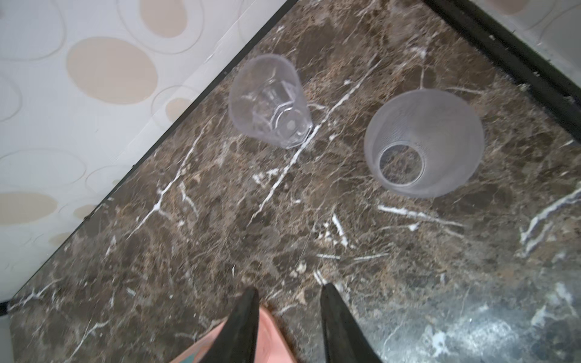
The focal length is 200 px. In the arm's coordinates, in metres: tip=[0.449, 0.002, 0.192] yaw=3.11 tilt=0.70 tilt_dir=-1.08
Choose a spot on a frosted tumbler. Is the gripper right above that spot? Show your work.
Frosted tumbler: at (406, 150)
Spot straight below the gripper: (342, 239)
Gap right in the picture ~ 0.078 m
Gap up in the picture ~ 0.100 m
Picture right, in the arm's axes = (cos(yaw), sin(yaw)) = (cos(3.11), sin(3.11)) = (-1.000, 0.032)
Picture up, in the arm's axes = (-sin(yaw), cos(yaw)) = (-0.032, -1.000)
Move = gap right * picture right + gap up * picture up = 0.078 * (-1.000, 0.032) + 0.100 * (-0.032, -1.000) = (-0.081, -0.098) m
Target = tip + move = (0.449, 0.002) + (-0.081, -0.098) = (0.368, -0.096) m
Distance to move = sqrt((-0.081)**2 + (-0.098)**2) = 0.127 m
Lined up (within 0.02 m)? 0.127 >= 0.02, so no
